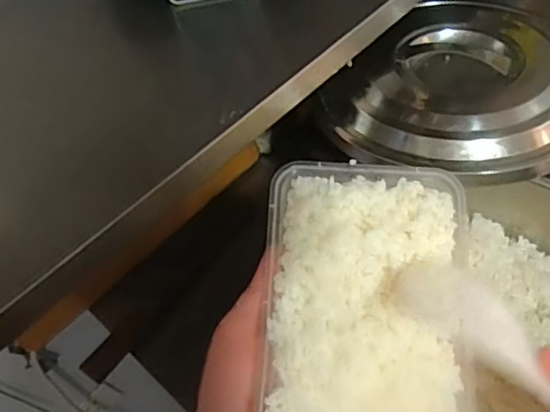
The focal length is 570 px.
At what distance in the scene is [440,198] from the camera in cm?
32.9

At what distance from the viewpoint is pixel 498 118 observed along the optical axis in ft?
1.581

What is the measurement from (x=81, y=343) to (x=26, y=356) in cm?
11.2

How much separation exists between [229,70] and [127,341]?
1.279 feet

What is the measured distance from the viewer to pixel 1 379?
2.991 feet

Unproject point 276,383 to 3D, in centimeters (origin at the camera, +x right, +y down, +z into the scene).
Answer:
(0.3, 9.3, 30.3)

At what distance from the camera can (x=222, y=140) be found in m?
0.426

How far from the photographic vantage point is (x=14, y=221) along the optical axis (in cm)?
52.5

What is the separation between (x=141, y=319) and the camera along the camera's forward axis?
0.774m

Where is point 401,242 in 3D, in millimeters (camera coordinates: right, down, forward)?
(73, 20, 314)

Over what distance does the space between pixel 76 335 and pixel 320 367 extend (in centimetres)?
79.3

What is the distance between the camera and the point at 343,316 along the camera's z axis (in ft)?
0.988

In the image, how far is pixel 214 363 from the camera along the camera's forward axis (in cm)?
32.8

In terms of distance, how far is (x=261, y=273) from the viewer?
0.328m

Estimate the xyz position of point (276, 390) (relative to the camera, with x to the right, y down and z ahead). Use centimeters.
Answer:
(0.3, 9.6, 30.1)
